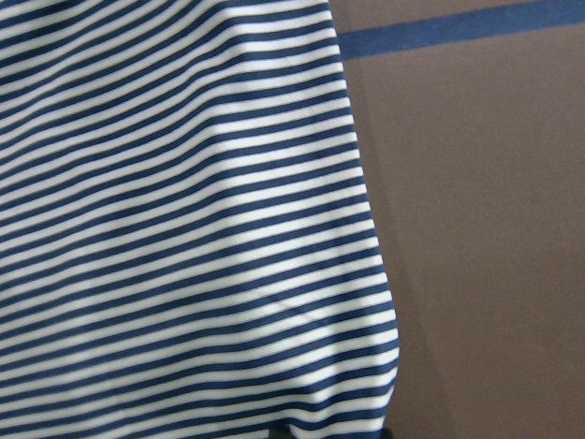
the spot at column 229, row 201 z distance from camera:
5.8 inches
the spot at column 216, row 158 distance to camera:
5.9 inches
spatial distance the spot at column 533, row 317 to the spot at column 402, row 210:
2.2 inches
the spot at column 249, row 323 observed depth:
5.6 inches
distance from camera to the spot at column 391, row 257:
6.1 inches
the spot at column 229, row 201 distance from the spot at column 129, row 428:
3.5 inches
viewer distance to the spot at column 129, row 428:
6.0 inches
